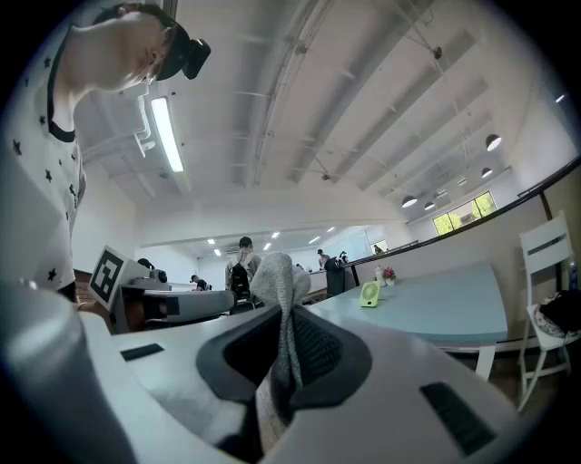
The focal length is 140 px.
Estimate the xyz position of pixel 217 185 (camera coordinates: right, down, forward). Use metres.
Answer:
(-1.766, -1.239, 2.957)

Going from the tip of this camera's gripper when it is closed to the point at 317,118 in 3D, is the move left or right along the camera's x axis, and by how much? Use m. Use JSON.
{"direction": "right", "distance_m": 0.526}

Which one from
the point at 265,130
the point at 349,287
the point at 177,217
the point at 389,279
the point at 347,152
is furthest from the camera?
the point at 347,152

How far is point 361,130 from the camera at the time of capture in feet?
8.420

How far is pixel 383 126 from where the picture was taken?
234.9 centimetres

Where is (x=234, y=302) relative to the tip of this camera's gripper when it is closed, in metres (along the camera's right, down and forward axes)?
(-0.055, 0.021, 0.031)

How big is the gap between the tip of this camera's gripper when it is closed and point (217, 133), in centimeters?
285.0

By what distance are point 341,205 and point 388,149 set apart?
2.291 m

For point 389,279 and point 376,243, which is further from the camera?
point 376,243

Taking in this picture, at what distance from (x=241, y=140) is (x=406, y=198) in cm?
452.7

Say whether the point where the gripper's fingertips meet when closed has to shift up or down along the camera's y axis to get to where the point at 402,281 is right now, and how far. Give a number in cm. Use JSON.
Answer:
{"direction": "down", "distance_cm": 32.1}

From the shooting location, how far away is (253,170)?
9.010 ft

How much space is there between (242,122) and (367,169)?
3985 millimetres

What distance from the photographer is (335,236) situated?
231.42 inches

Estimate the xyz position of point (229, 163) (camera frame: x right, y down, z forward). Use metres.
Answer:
(-1.266, -1.511, 2.487)

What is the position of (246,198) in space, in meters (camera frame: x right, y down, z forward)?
(-1.054, -0.899, 3.116)

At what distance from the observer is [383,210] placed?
4.976m

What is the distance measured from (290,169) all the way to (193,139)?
2.322 m

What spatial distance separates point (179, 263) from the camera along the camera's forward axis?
4.450 metres

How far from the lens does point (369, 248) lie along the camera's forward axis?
5.315 metres

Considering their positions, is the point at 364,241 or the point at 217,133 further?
the point at 364,241

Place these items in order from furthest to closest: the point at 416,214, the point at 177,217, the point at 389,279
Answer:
the point at 416,214
the point at 177,217
the point at 389,279

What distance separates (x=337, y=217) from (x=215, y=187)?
3423mm

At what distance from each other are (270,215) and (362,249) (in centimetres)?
434.1

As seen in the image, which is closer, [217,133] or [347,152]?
[217,133]

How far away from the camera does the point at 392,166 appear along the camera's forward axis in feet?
11.662

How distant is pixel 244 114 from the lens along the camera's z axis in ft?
5.602
